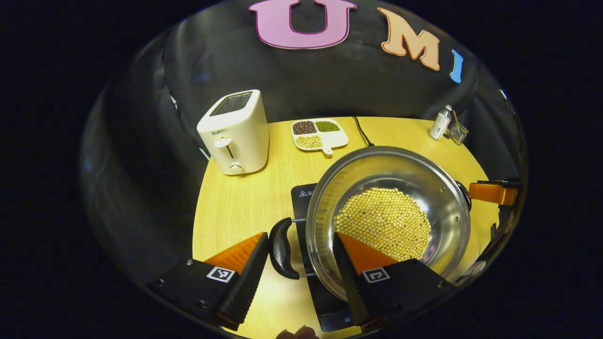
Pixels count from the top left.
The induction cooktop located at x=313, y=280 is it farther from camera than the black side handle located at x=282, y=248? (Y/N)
Y
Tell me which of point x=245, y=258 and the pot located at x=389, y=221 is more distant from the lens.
The farther one is the pot located at x=389, y=221.
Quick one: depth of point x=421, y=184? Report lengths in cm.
The depth is 19.8 centimeters.
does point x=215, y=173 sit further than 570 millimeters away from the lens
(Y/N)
N
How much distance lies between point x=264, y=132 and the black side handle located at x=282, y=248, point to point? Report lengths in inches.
Roughly 12.6 inches.
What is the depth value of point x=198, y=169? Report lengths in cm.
Around 51.5 centimeters.
